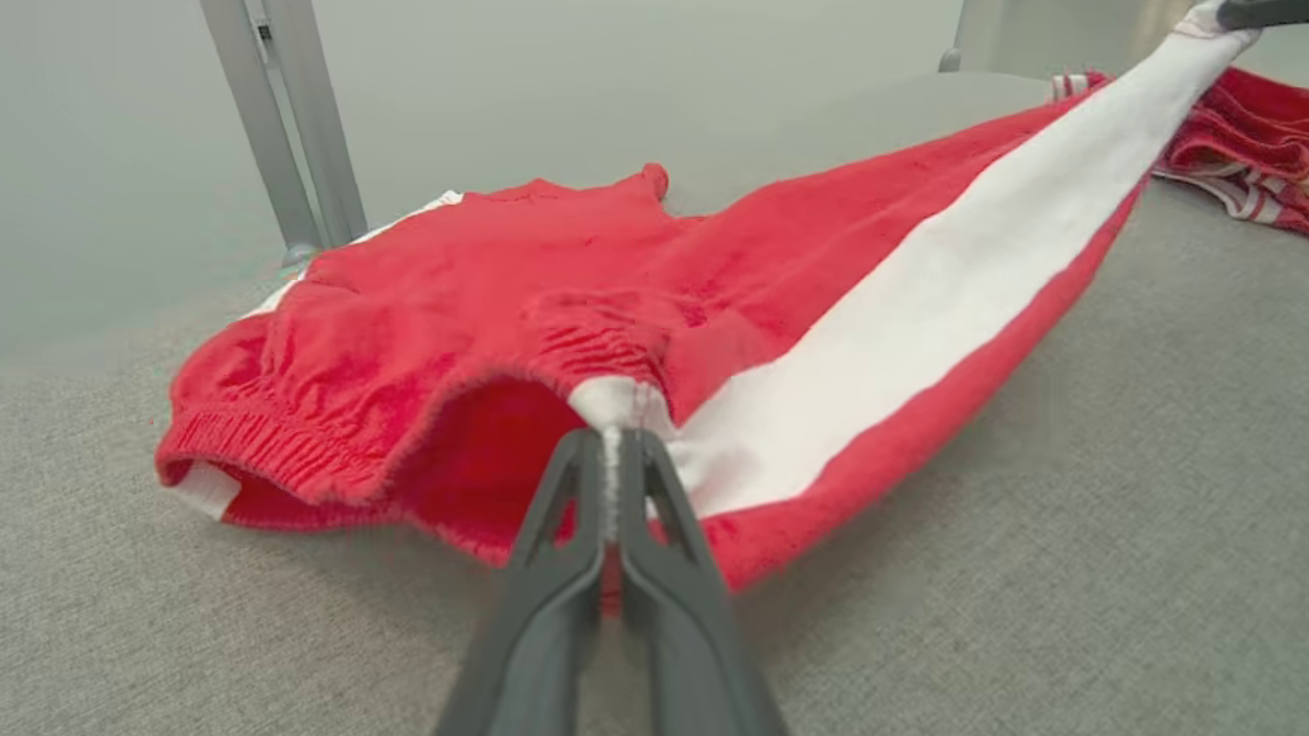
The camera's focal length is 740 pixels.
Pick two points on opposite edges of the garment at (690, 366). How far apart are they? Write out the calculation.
Actual size ~ 28.7 cm
Edges: (181, 494), (1099, 264)
Size in pixels = sqrt((1099 - 181)**2 + (494 - 264)**2) = 946 px
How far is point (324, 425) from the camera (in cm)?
19.5
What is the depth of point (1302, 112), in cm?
34.7
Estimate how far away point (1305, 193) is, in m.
0.36
